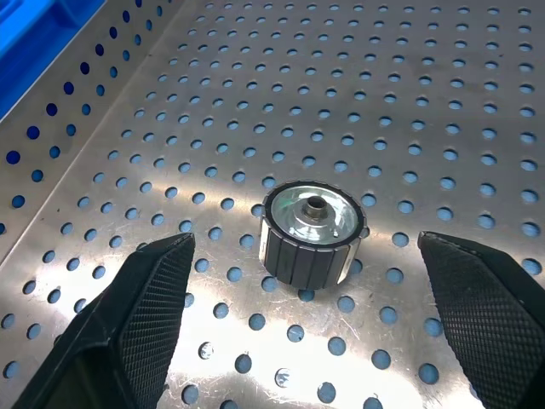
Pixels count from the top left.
**Question:** For the log: distance between point (496, 180) and point (246, 339)?
A: 0.039 m
B: 0.020 m
C: 0.150 m
D: 0.076 m
**Answer:** C

**Question:** So is point (341, 141) further from the camera than 0.28 m, would you say?
A: No
B: Yes
**Answer:** A

**Question:** Please compute the straight-line distance between point (341, 141) and point (133, 355).
A: 0.258 m
B: 0.169 m
**Answer:** B

**Question:** quick check: point (81, 47) or point (182, 244) closer to cam?
A: point (182, 244)
B: point (81, 47)
**Answer:** A

